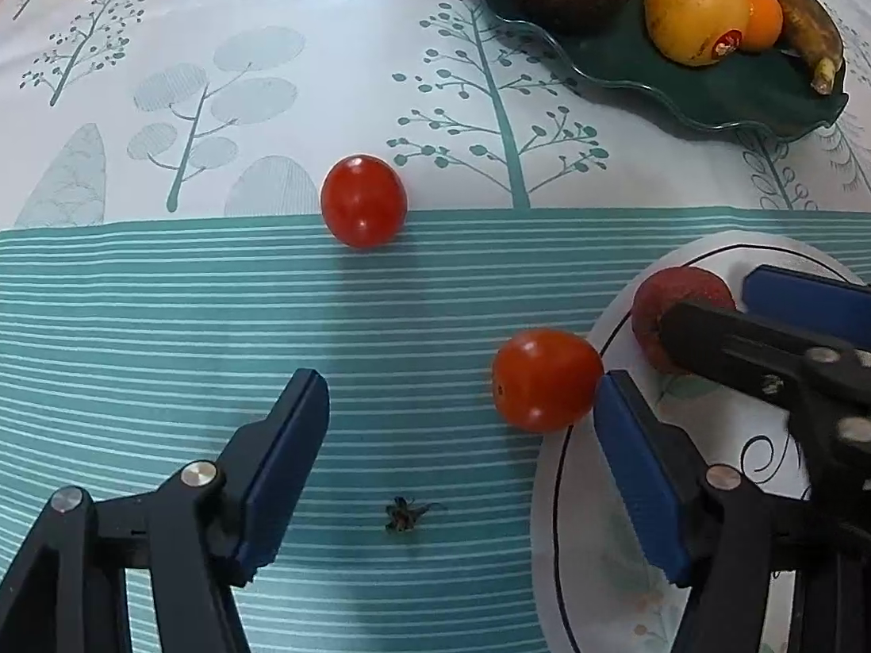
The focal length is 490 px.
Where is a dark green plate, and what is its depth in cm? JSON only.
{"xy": [746, 90], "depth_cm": 20.4}
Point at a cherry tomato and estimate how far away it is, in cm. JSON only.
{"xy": [362, 194], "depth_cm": 13.9}
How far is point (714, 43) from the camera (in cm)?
18.2
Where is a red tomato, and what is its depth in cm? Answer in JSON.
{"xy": [547, 374], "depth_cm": 11.8}
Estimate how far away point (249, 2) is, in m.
0.22
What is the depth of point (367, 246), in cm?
14.8
